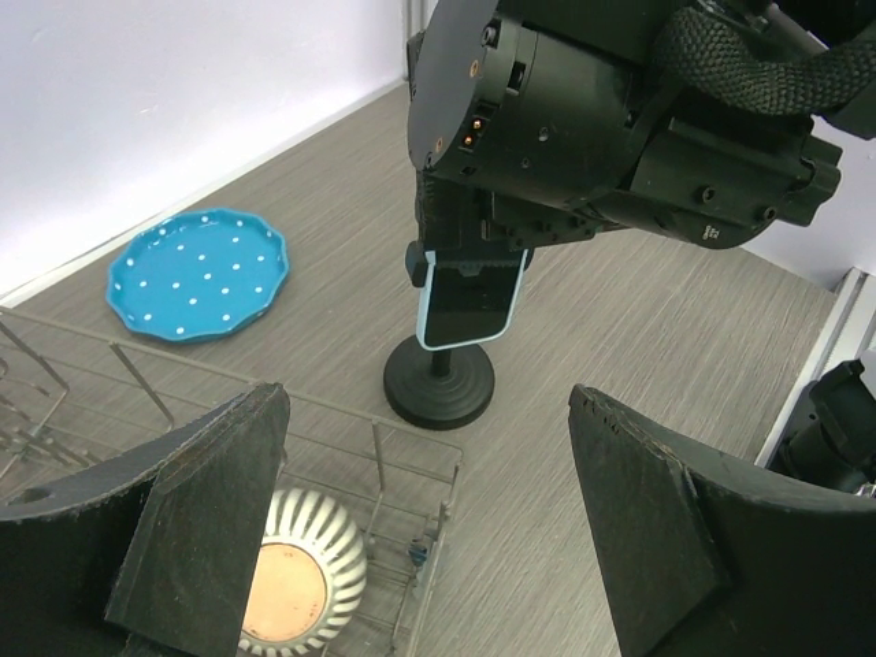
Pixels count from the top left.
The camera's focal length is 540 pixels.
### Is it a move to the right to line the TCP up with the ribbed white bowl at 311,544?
no

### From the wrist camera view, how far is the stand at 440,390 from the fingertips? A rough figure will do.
376 millimetres

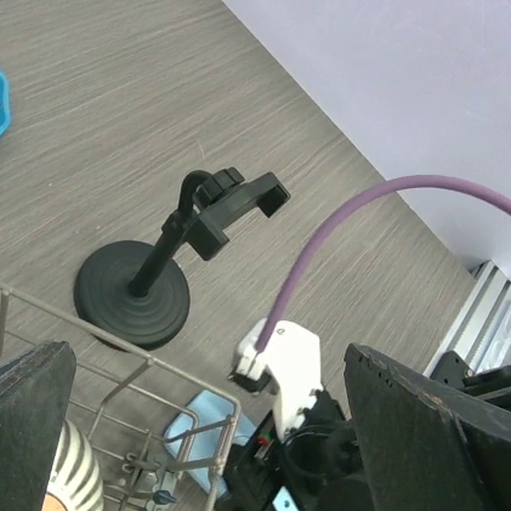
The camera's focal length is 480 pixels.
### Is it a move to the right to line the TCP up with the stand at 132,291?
no

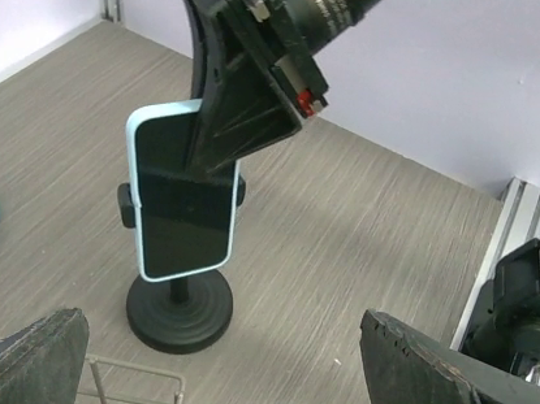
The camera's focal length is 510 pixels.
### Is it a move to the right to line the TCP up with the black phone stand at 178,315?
no

